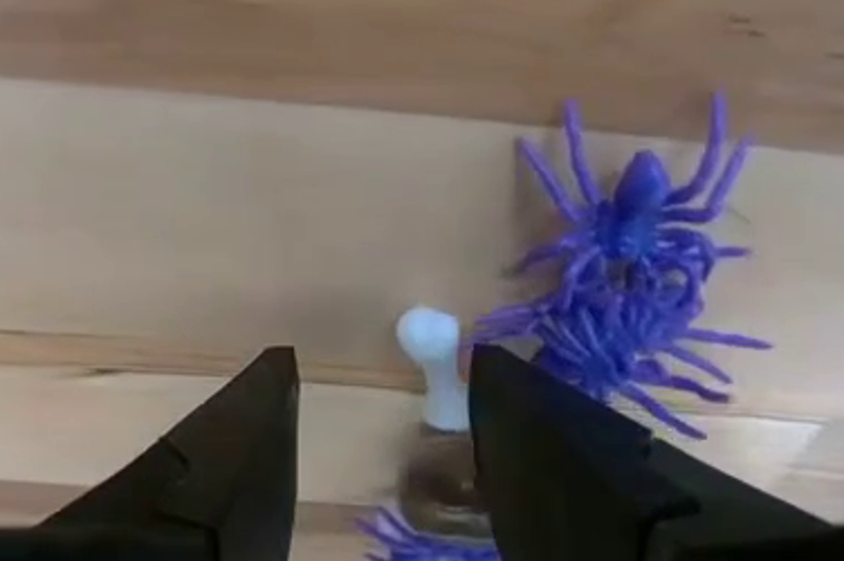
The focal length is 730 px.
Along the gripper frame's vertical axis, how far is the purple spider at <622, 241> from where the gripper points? up 0.9 inches
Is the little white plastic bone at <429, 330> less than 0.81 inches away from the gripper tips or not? yes
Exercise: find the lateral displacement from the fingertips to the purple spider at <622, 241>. right 1.1 inches
